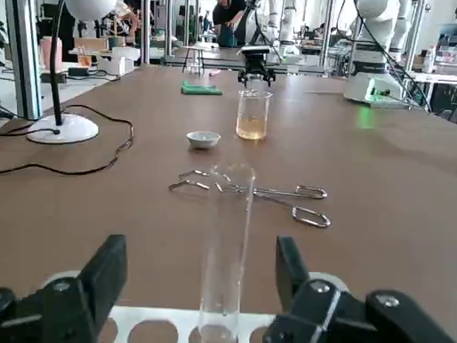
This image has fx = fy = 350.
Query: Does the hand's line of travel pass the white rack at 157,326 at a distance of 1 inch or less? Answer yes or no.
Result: No
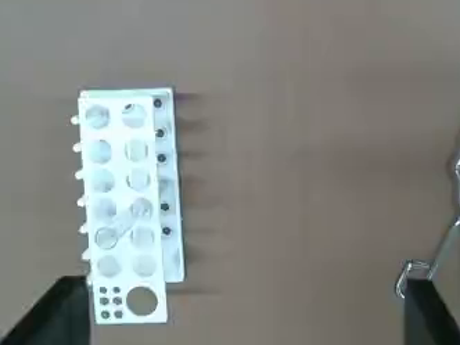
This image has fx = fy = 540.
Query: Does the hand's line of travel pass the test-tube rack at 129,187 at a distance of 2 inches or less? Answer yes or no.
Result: No
